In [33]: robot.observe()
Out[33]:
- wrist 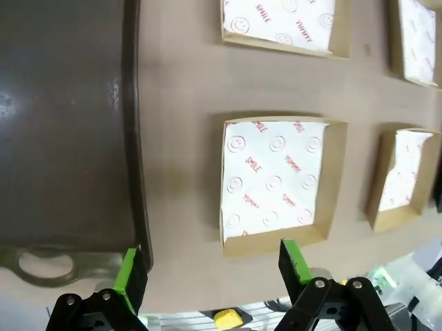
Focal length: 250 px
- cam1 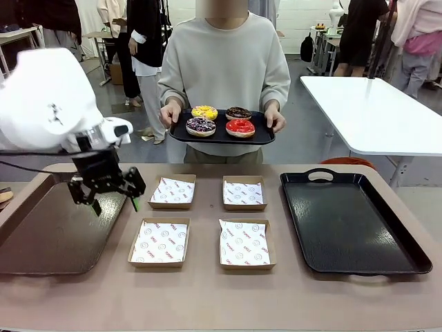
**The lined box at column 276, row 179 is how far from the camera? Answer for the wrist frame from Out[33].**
roughly 27.0 centimetres

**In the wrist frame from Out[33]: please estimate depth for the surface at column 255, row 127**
roughly 23.8 centimetres

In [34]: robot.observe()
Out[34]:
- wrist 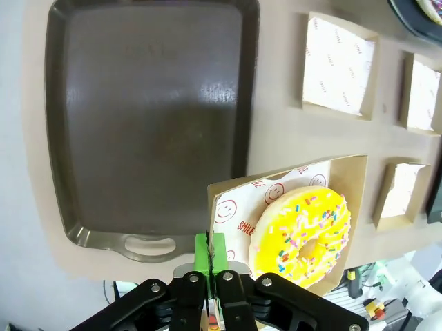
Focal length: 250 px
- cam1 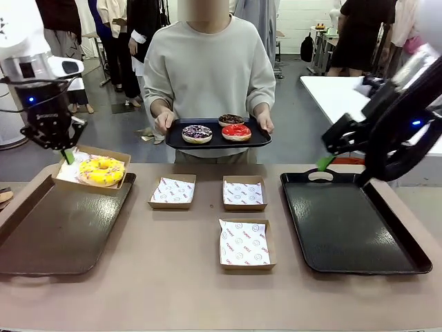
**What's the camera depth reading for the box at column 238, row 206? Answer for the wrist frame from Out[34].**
roughly 15.5 centimetres

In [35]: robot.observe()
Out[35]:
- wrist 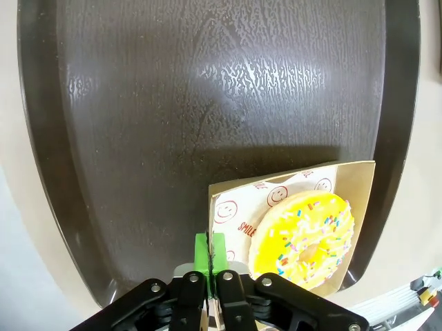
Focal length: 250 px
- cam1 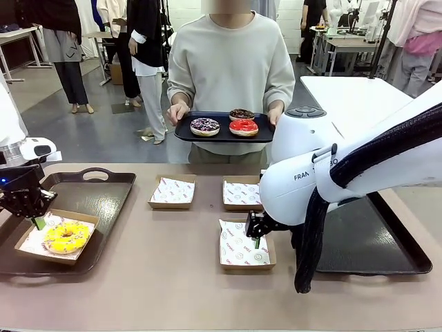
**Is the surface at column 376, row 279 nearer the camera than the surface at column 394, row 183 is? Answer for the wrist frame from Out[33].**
nope

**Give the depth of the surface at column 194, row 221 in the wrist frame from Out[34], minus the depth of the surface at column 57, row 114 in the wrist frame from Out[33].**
19.5 centimetres

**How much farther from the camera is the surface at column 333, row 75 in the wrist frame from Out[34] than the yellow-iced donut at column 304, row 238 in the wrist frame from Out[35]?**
16.9 centimetres

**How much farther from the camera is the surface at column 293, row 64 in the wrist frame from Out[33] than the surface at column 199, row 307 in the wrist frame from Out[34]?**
15.3 centimetres

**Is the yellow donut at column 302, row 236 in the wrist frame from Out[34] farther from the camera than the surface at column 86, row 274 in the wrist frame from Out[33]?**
nope

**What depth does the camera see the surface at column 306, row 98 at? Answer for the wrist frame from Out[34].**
roughly 34.7 centimetres

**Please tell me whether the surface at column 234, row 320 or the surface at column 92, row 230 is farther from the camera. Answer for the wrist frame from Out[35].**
the surface at column 92, row 230

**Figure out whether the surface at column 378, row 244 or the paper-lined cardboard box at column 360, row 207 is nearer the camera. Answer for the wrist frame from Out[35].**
the paper-lined cardboard box at column 360, row 207

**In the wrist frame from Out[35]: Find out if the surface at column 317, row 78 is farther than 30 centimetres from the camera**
nope

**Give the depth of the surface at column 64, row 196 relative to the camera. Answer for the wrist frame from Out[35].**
roughly 17.8 centimetres

